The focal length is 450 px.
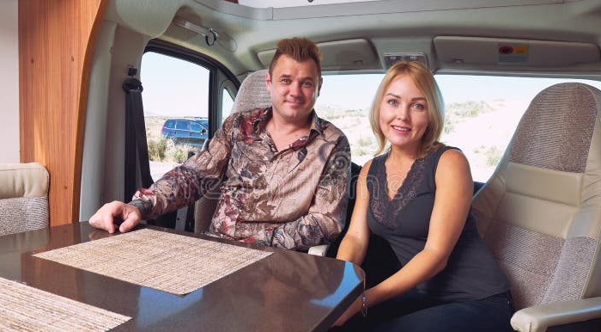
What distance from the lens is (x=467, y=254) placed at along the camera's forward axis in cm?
155

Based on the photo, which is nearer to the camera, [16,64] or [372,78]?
[16,64]

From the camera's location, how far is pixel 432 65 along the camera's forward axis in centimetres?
310

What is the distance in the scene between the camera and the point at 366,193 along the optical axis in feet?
5.71

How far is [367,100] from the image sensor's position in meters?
3.47

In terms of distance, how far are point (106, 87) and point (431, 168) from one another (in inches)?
67.2

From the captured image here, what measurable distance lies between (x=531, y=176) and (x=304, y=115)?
0.93 meters

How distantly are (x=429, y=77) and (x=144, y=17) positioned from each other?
5.29 feet

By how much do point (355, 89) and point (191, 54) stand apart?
127 centimetres

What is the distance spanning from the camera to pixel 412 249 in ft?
5.14

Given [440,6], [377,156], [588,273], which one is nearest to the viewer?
[588,273]

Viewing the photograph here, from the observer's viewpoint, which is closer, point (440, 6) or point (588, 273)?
point (588, 273)

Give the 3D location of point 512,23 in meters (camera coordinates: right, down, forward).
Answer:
(1.13, -0.76, 2.43)

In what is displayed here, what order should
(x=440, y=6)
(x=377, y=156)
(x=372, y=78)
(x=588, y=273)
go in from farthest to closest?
(x=372, y=78), (x=440, y=6), (x=377, y=156), (x=588, y=273)

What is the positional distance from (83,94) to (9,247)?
106cm

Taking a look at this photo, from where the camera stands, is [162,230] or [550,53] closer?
[162,230]

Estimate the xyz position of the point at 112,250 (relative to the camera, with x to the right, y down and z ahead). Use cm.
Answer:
(-50, 22, 116)

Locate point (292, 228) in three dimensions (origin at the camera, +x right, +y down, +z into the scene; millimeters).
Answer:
(-33, 249, 1773)

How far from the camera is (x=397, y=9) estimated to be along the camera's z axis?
99.9 inches

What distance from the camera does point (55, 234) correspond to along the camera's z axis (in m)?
1.29

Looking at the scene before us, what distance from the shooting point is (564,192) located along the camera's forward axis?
1.60 meters

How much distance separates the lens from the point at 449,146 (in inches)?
62.6

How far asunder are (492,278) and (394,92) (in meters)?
0.71
